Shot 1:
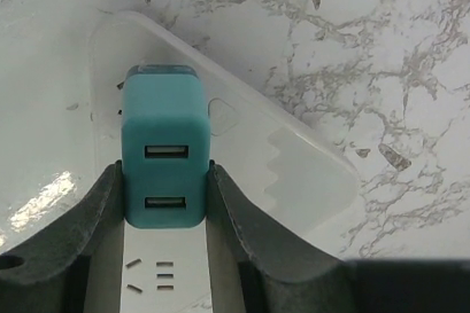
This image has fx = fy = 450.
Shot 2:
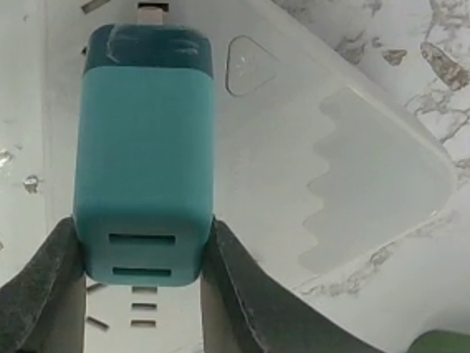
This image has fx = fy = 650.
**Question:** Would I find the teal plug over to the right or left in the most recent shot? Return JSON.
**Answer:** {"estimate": "left"}

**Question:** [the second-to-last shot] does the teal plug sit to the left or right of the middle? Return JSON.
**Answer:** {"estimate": "left"}

